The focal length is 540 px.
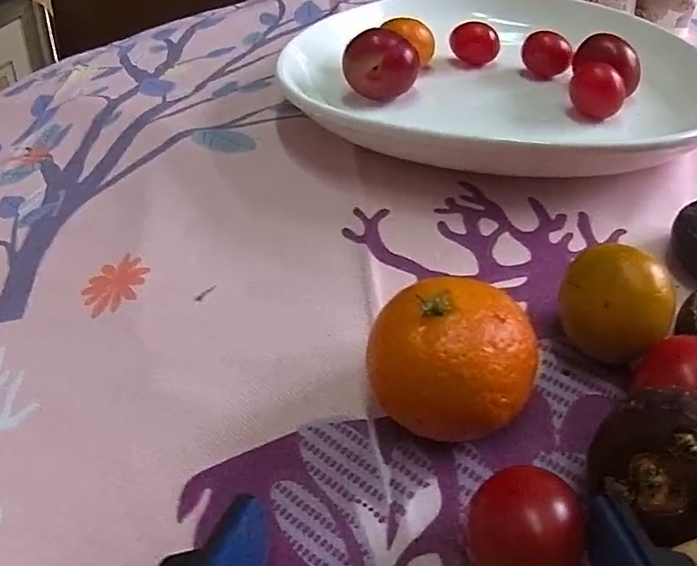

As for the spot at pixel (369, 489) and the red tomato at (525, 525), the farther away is the spot at pixel (369, 489).
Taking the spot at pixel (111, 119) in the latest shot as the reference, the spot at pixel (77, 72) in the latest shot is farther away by 4.0 inches.
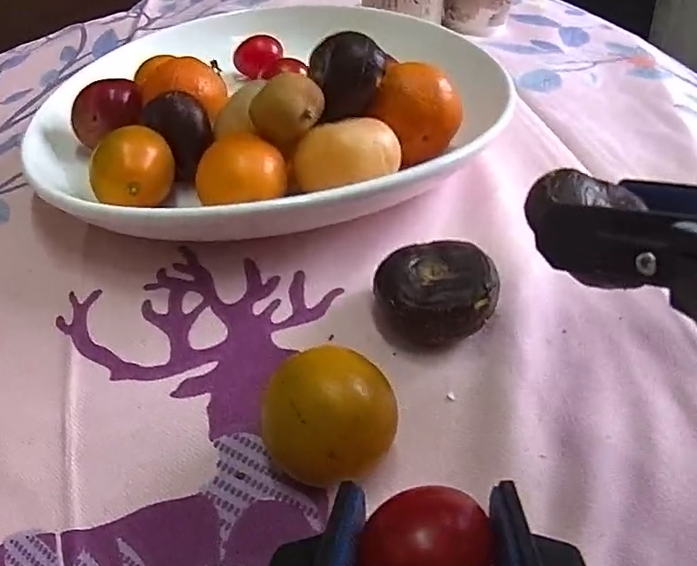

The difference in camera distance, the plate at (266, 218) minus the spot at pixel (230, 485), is 1.5 inches.
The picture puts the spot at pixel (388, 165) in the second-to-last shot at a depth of 9.7 inches.
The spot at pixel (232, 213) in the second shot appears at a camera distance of 7.0 inches.
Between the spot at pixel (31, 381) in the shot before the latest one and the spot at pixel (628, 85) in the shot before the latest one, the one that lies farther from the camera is the spot at pixel (628, 85) in the shot before the latest one.
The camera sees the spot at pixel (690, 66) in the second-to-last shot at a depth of 10.5 inches.
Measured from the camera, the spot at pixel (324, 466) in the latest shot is 5.2 inches away.
